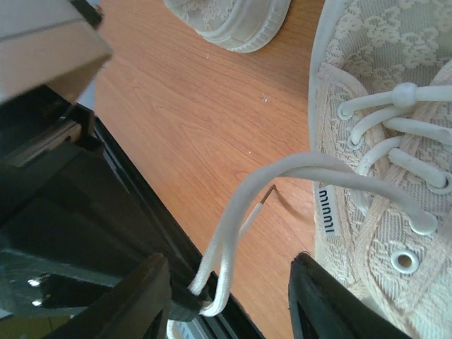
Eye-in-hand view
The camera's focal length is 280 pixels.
What's the depth to the small printed tongue label?
[1] 0.137m [2] 0.610m [3] 0.226m [4] 0.371m
Answer: [1] 0.137m
i need the depth for the shoe near (241, 26)
[1] 0.283m [2] 0.194m [3] 0.413m [4] 0.133m
Answer: [2] 0.194m
Say the depth of the white bead near (404, 92).
[1] 0.053m [2] 0.104m [3] 0.013m [4] 0.027m
Answer: [2] 0.104m
